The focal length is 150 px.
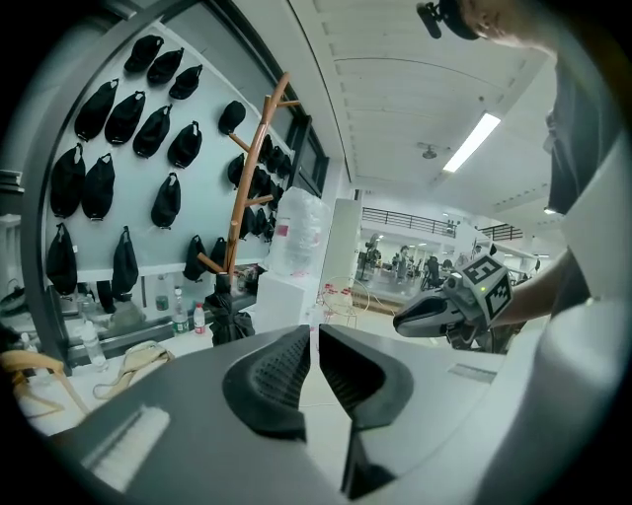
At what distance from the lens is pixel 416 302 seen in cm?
23.1

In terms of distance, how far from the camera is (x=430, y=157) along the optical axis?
1.549m

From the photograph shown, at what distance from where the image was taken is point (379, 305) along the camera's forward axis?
2.906 m

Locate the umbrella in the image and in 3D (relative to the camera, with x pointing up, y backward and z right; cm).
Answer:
(229, 317), at (-18.3, -36.9, -24.5)

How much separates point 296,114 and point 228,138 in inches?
46.32

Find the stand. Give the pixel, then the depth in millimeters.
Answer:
(248, 170), 395 millimeters

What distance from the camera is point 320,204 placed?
79.7 cm

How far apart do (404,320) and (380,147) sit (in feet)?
9.741

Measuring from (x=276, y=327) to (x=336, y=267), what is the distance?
178.6cm

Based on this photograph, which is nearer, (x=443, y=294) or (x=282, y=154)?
(x=443, y=294)

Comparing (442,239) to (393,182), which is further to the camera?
(442,239)

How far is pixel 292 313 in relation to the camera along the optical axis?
0.726 m

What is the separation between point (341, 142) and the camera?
1987 millimetres

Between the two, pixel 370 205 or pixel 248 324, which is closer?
pixel 248 324

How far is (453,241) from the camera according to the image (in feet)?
13.498

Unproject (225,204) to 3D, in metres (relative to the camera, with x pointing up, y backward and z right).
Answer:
(0.333, -0.914, -0.626)

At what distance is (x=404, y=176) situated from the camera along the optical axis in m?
2.909

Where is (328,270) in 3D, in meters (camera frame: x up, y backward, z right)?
(-0.302, -2.467, 0.200)

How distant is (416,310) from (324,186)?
2.534 m
